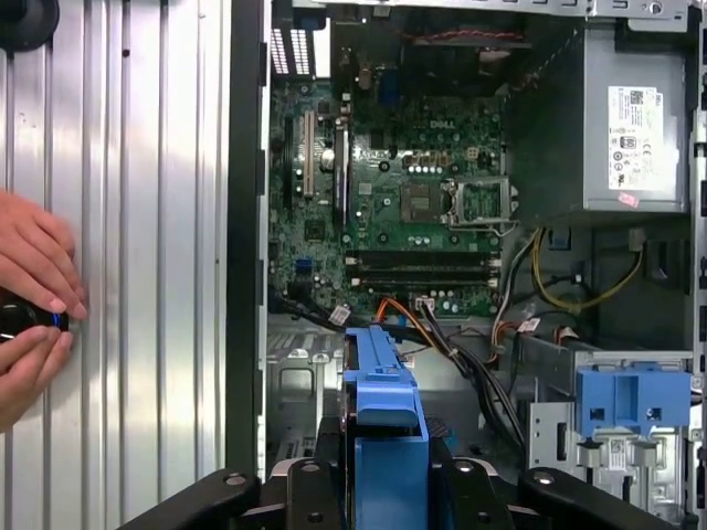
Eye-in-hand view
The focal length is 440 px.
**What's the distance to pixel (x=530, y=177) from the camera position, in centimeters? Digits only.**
41.2

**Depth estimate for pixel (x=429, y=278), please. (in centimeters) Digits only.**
45.3

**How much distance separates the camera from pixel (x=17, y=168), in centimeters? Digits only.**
46.1

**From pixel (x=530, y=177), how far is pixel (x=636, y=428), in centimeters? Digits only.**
22.8

